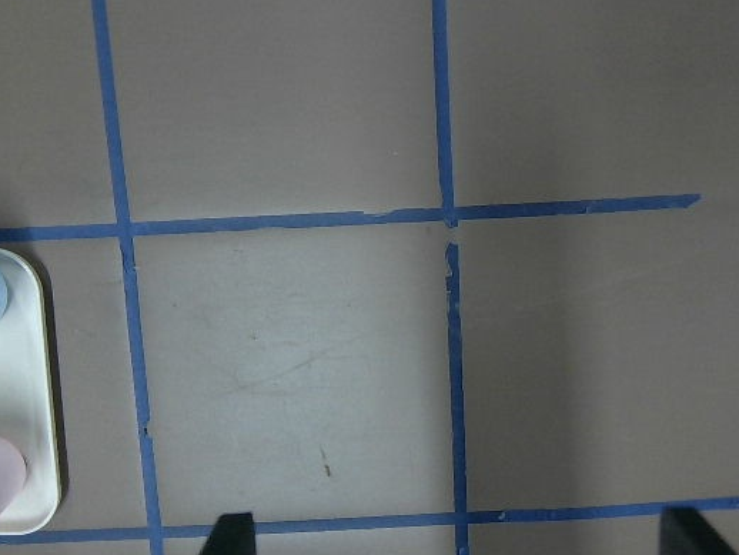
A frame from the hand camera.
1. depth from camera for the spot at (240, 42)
48 centimetres
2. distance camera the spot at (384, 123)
48 centimetres
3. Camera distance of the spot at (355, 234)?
49 centimetres
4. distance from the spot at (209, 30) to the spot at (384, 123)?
14 centimetres
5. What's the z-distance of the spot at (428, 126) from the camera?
48 centimetres
